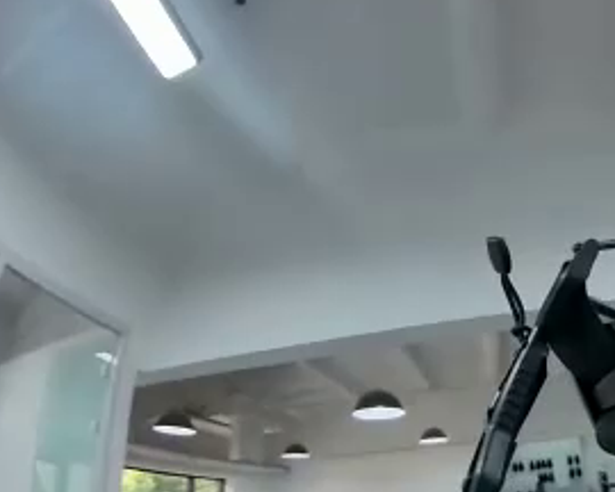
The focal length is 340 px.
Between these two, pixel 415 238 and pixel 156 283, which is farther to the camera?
pixel 156 283

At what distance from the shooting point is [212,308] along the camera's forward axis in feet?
7.776

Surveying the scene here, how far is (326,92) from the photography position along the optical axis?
2.337 metres

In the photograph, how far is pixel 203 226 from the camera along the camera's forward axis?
285.3 cm

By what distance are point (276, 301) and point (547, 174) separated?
6.076 feet

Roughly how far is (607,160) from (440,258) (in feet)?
4.476

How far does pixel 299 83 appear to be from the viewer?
2.321m

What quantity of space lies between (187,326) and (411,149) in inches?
74.54

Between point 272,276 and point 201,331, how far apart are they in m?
0.567

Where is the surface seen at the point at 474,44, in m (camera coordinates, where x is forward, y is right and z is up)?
(1.900, 0.861, 1.276)

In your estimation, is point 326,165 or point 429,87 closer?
point 429,87

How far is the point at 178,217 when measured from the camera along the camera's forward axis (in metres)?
2.899

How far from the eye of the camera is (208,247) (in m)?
2.753

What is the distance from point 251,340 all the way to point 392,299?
85.6 centimetres

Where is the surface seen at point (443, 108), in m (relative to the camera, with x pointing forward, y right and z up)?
(2.196, 0.803, 0.944)

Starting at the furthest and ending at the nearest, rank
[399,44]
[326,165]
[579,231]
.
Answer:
[326,165] → [399,44] → [579,231]

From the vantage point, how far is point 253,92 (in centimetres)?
236.3

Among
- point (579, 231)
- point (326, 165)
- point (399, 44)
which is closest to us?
point (579, 231)

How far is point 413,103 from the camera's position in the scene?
224.3cm

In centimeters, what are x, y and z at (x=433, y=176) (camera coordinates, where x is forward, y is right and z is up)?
(221.1, 77.7, 48.1)

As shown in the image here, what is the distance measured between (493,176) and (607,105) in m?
0.981

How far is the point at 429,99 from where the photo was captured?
2.193 m

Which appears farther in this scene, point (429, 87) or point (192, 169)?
point (192, 169)
